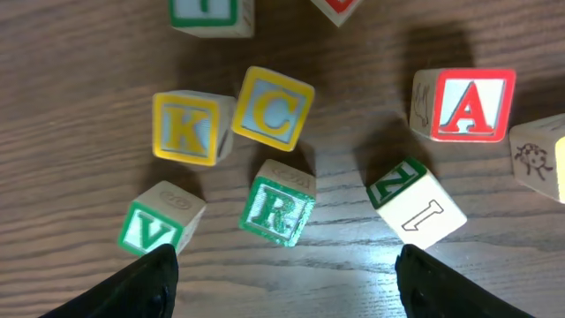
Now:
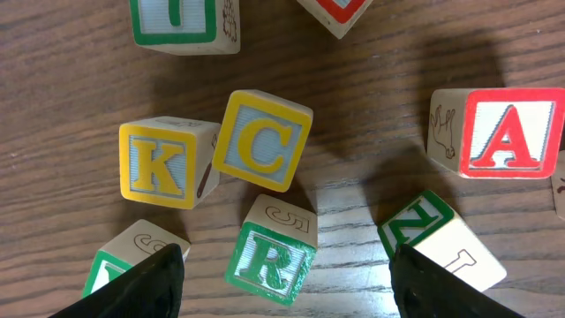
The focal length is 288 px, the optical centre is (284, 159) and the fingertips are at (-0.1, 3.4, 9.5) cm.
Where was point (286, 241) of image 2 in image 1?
[291, 193]
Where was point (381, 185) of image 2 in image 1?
[371, 152]
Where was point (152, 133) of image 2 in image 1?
[181, 101]
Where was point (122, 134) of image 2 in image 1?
[156, 102]
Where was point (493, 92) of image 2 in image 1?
[458, 71]
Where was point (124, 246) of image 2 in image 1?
[152, 199]
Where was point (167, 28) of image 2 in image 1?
[197, 13]
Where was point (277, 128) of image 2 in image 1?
[286, 98]
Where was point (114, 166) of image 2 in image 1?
[139, 134]
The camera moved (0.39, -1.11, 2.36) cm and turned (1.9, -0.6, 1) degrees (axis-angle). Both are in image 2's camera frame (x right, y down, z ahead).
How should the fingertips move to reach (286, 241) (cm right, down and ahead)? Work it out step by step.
In image 1: (291, 193)
Lens distortion: small
Without the rotation = (291, 193) rotated by (-1.9, 0.6, -1) degrees = (295, 203)
Parallax in y = 203 - 241 = -38 px
Pixels from centre = 203 - 159 = 44 px
Depth = (focal length · move down - pixels from centre · move ahead) / parallax = (288 · (-1.11) - 44 · 2.36) / (-38) = (-319.68 - 103.84) / (-38) = -423.52 / (-38) = 11.1 cm
Right of the camera = (x - centre x) · depth / focal length = (286 - 284) · 11.1 / 288 = 0.1 cm
Down from the camera = (y - centre y) · depth / focal length = (241 - 159) · 11.1 / 288 = 3.2 cm
Offset = (right, down, depth) - fingertips = (0.1, 3.2, 11.1) - (-0.1, 3.4, 9.5) = (0.2, -0.2, 1.6) cm
Between the fingers? no
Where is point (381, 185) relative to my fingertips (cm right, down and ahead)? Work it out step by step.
In image 1: (371, 152)
Lens distortion: small
Without the rotation = (371, 152) rotated by (-1.9, 0.6, -1) degrees = (374, 160)
Parallax in y = 160 - 185 = -25 px
Pixels from centre = 160 - 159 = 1 px
Depth = (focal length · move down - pixels from centre · move ahead) / parallax = (288 · (-1.11) - 1 · 2.36) / (-25) = (-319.68 - 2.36) / (-25) = -322.04 / (-25) = 12.9 cm
Right of the camera = (x - centre x) · depth / focal length = (381 - 284) · 12.9 / 288 = 4.3 cm
Down from the camera = (y - centre y) · depth / focal length = (185 - 159) · 12.9 / 288 = 1.2 cm
Offset = (right, down, depth) - fingertips = (4.3, 1.2, 12.9) - (-0.1, 3.4, 9.5) = (4.4, -2.2, 3.4) cm
Between the fingers? no
